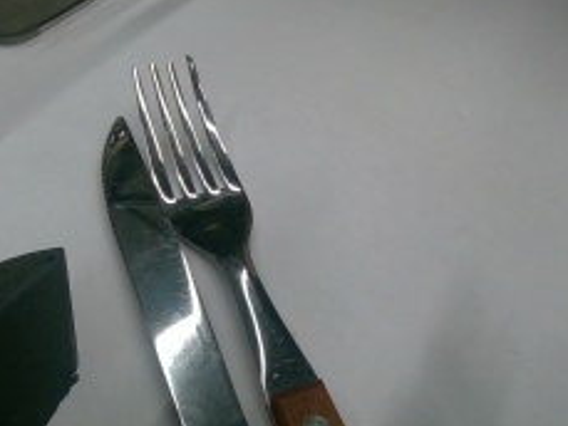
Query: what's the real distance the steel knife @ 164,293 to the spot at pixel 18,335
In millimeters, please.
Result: roughly 60 millimeters
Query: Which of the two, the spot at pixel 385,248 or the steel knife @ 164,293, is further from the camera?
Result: the spot at pixel 385,248
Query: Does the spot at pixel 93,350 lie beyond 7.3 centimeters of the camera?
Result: yes
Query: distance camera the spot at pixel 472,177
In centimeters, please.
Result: roughly 17.8 centimeters
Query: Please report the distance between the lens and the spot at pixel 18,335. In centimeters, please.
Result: roughly 7.4 centimeters
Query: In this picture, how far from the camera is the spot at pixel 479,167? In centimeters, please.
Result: roughly 18.1 centimeters
